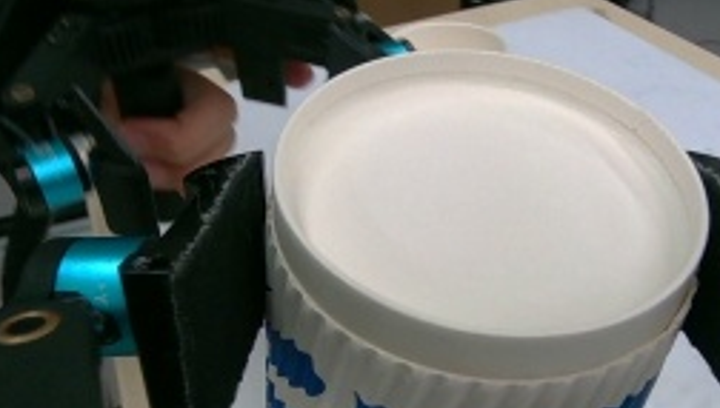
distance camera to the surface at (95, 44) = 8in
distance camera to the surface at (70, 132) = 6in
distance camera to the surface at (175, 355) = 3in
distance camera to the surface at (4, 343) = 3in
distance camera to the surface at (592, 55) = 23in
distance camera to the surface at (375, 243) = 3in
